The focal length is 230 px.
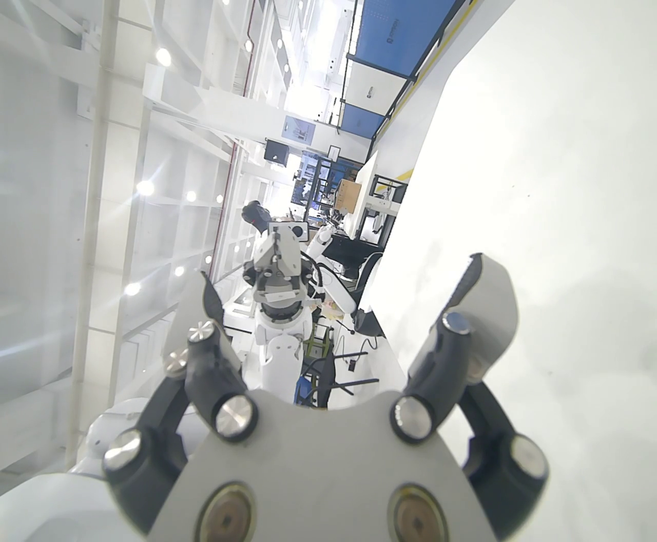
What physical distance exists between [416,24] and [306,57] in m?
3.396

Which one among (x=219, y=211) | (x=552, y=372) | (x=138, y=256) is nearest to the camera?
(x=552, y=372)

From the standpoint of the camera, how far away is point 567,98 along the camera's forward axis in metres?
0.201

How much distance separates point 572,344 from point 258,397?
0.206 metres

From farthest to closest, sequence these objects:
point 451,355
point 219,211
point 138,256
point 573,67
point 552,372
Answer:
point 219,211, point 138,256, point 573,67, point 552,372, point 451,355

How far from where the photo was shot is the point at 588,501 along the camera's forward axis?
0.127 metres

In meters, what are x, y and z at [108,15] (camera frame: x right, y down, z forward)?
(-2.462, -2.484, 2.332)

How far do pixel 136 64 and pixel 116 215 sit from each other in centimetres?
173.8

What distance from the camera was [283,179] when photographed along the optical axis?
4.991 meters

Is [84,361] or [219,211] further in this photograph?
[219,211]

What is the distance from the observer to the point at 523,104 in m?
0.251

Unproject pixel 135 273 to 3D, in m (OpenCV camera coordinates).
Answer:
(-3.130, 0.292, 3.407)

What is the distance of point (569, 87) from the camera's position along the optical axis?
20.1 cm

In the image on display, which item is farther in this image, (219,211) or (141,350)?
(219,211)

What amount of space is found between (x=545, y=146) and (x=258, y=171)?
544.9cm

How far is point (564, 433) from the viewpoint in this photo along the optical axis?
0.490ft

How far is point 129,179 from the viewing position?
274.7 cm

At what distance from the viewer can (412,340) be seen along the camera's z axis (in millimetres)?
366

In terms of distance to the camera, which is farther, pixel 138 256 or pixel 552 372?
pixel 138 256

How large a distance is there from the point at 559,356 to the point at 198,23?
4.892 metres

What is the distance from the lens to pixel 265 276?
266mm

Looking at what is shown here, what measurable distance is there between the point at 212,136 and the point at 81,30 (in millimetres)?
1970

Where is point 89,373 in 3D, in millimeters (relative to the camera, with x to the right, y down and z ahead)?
(-3490, 1627, 3108)
